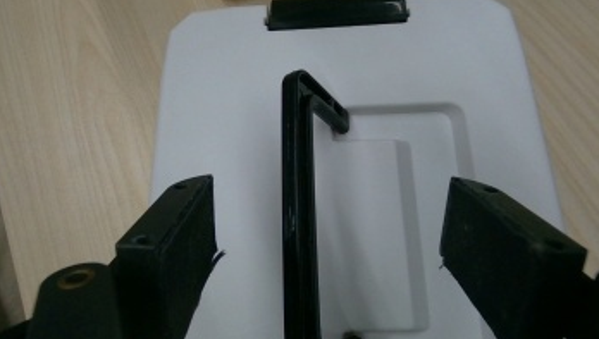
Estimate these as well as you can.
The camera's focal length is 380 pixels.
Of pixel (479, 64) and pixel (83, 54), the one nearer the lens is pixel (479, 64).
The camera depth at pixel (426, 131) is 17.1 cm.
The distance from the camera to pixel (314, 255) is 11.8 cm.
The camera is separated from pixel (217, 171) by 16.8 cm.
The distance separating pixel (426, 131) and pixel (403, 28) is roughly 5.4 cm.
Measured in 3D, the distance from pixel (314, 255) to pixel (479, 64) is 12.4 cm.
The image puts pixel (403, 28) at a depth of 18.4 cm.
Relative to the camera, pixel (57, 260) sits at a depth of 18.7 cm.
